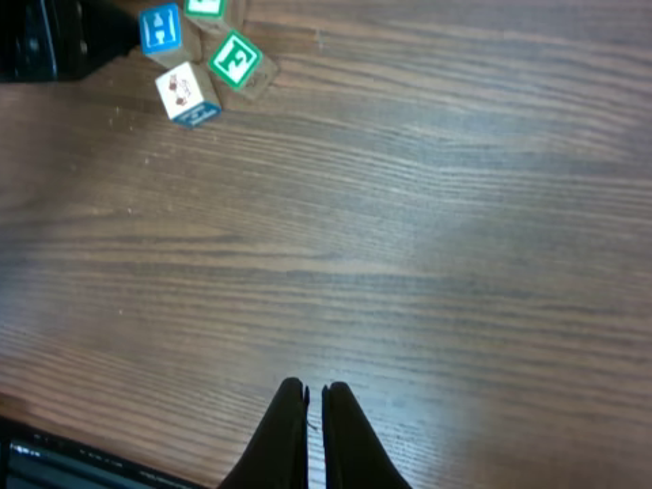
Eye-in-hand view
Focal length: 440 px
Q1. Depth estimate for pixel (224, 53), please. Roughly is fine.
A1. 11 inches

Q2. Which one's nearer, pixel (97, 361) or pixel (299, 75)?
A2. Pixel (299, 75)

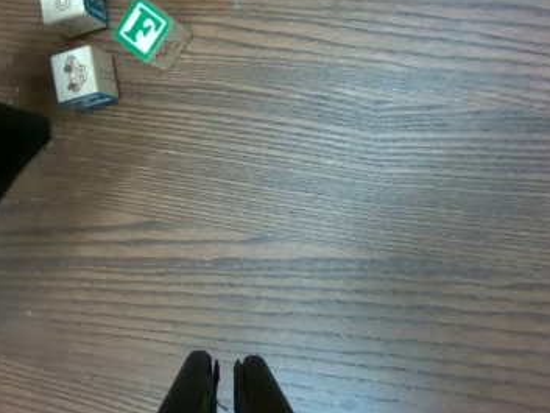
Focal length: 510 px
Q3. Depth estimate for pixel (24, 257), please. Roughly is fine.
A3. 14 inches

